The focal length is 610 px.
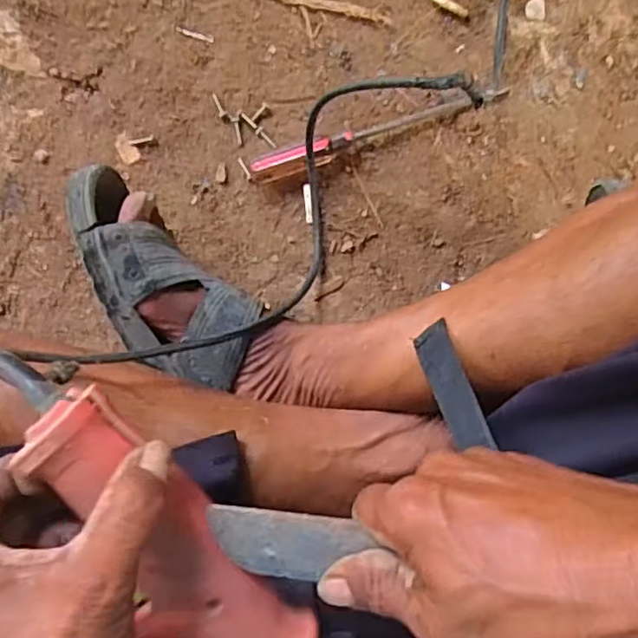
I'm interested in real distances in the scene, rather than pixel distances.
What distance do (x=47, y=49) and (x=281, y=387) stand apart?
0.346 meters

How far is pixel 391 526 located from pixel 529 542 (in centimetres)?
4.9

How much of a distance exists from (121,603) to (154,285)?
0.708ft

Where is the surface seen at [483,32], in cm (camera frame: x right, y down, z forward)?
(12.8, -22.3, 47.7)

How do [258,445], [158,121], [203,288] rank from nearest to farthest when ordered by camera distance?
[258,445] < [203,288] < [158,121]

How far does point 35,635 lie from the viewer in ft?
0.712

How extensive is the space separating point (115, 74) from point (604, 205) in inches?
15.40

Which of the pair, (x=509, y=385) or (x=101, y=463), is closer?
(x=101, y=463)

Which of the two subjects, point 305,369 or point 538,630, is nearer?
point 538,630

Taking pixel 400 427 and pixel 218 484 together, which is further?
pixel 400 427

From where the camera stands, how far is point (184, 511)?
0.879ft

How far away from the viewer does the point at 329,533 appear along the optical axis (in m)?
0.261

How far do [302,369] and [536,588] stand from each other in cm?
23.6

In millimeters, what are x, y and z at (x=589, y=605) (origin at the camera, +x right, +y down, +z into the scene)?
(83, 88, 188)

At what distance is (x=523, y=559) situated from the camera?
0.200m

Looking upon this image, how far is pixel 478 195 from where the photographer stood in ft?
1.558

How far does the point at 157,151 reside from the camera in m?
0.500

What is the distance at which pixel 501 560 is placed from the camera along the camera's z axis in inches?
7.98

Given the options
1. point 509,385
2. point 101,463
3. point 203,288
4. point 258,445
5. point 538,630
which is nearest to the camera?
point 538,630

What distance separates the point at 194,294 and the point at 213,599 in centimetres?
19.9

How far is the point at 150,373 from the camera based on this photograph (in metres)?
0.399

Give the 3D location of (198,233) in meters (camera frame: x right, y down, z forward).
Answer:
(-0.097, -0.069, 0.494)

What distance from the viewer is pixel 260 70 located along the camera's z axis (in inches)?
19.38
